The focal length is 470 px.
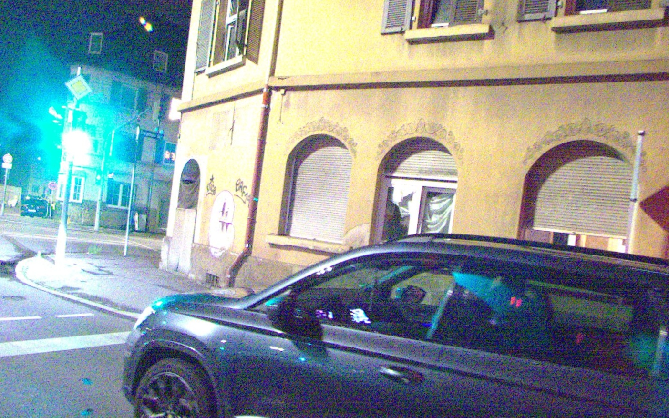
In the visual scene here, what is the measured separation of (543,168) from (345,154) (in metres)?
3.16

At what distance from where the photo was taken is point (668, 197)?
5.85m

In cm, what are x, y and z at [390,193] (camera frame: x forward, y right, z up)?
(824, 98, 26)

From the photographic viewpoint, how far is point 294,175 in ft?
28.5

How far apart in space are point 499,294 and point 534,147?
16.5 ft

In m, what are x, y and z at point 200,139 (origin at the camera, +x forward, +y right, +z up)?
(10.97, -3.08, 1.54)

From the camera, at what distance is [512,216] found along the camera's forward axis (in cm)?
668

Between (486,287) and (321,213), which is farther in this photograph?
(321,213)

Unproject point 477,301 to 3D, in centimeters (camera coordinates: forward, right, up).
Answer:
(214, 66, -41)

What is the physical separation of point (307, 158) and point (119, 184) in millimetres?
26393

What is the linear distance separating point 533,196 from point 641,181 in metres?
1.47

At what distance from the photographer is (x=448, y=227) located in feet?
24.8

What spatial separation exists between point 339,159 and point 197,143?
4413 mm

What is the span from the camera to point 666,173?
5.90 meters

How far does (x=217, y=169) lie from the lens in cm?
1013

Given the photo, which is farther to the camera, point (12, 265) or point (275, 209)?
point (12, 265)

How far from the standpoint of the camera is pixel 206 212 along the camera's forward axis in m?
10.4

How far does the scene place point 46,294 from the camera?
25.2 ft

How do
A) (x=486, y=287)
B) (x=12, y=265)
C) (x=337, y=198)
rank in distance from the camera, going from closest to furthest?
(x=486, y=287) → (x=337, y=198) → (x=12, y=265)

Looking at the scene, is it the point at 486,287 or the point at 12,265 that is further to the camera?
the point at 12,265

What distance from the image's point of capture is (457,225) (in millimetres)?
7015

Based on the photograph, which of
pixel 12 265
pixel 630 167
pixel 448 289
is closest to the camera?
pixel 448 289

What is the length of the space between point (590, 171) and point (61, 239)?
1810cm
